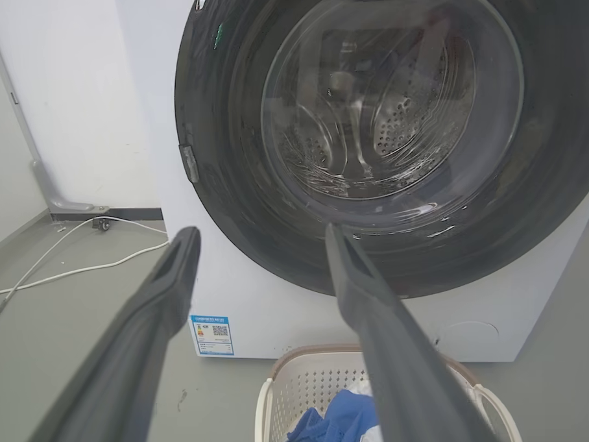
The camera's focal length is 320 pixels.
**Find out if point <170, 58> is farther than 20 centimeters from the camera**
Yep.

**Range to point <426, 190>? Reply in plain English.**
About 46.4 centimeters from the camera.

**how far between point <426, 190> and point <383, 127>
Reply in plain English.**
I get 11.4 centimeters.

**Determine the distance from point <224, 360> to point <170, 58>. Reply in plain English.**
Looks like 56.0 centimeters.

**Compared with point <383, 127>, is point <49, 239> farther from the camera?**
Yep.

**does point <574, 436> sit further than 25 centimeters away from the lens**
Yep.

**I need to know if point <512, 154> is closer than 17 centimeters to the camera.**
Nope.

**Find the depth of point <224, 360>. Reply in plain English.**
Roughly 65.0 centimeters from the viewpoint.

